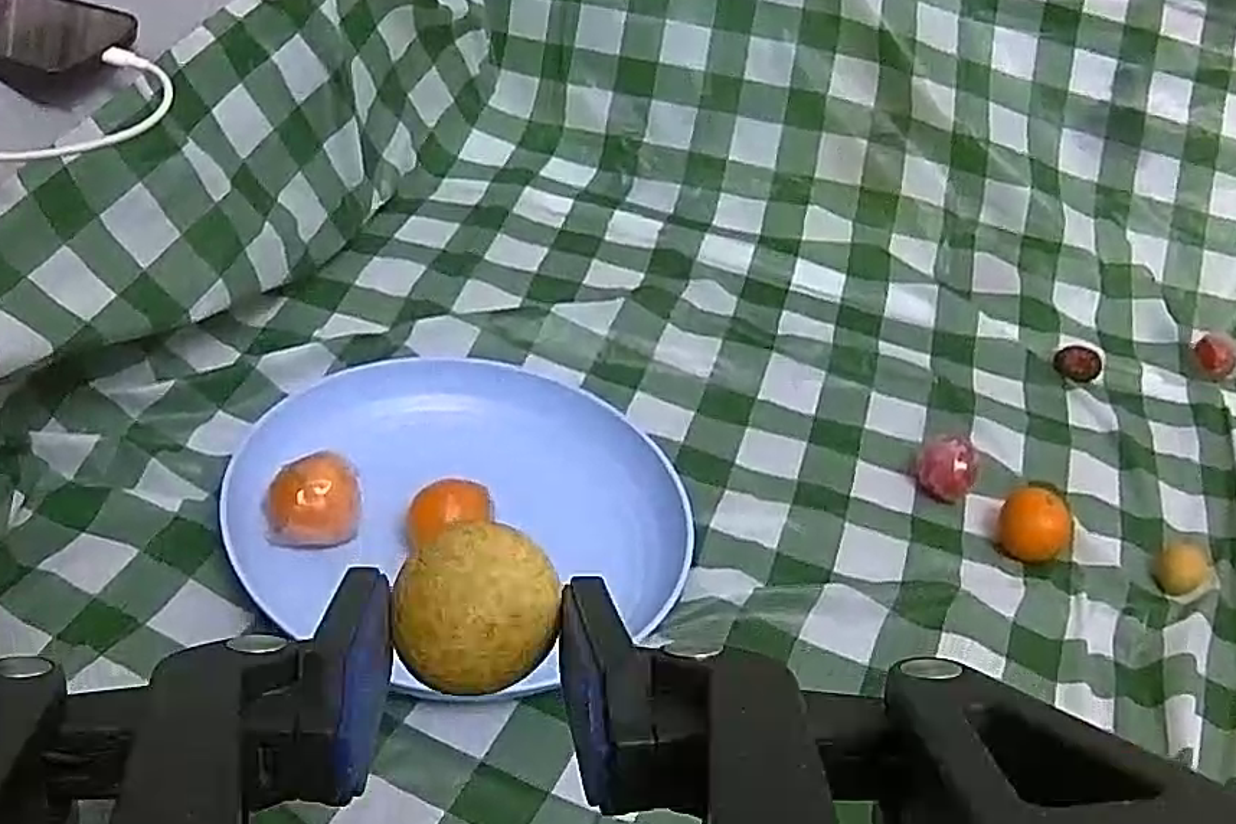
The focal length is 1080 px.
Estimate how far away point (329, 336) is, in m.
0.585
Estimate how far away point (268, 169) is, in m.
0.591
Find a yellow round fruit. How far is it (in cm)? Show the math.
Location: (474, 608)
Edge pixels: (478, 520), (478, 696)
Apparent size = 696 - 520 = 176 px
True size: about 2.3 cm
Distance = focal length * true size / apparent size = 1080 * 2.3 / 176 = 14.1 cm
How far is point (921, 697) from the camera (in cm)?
8.7
